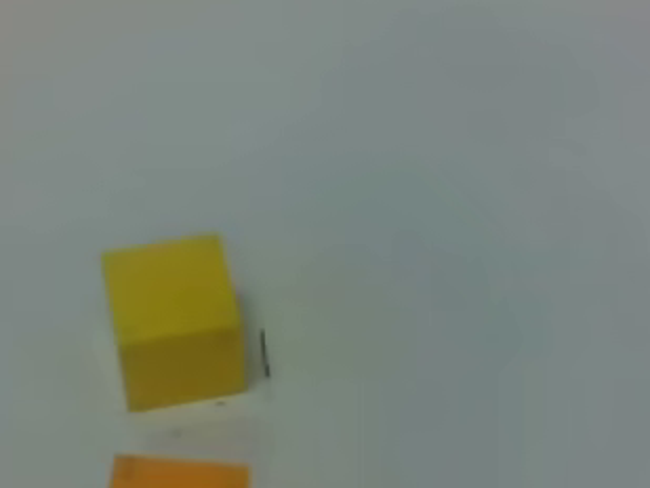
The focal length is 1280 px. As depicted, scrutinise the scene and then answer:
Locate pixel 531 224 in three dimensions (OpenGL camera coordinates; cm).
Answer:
(7.9, 0.7, -49.7)

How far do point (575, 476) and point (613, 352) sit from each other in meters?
0.06

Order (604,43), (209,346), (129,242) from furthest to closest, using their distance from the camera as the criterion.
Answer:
(604,43) > (129,242) > (209,346)

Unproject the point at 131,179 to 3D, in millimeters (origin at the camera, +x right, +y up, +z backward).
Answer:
(-76, 25, -504)

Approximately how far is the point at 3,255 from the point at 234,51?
146 mm

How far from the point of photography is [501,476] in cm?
41.7

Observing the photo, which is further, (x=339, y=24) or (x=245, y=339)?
(x=339, y=24)

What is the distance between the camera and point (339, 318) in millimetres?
460

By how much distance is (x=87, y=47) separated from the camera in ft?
1.83

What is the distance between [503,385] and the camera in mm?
443

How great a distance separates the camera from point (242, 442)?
1.384 ft

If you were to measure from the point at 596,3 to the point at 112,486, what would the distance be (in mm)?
341

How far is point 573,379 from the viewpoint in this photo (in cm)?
44.6

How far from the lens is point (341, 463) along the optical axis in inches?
16.45

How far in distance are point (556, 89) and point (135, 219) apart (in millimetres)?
189

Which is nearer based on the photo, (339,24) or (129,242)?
(129,242)

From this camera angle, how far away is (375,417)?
432 mm

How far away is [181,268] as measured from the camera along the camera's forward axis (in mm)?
422

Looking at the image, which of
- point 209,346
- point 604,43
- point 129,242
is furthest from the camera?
point 604,43

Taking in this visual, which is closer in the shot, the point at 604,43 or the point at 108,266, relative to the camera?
the point at 108,266

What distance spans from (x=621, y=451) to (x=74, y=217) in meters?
0.22

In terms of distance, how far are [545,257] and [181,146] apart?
0.495 ft

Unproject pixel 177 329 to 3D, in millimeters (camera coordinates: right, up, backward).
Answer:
(-47, -27, -405)
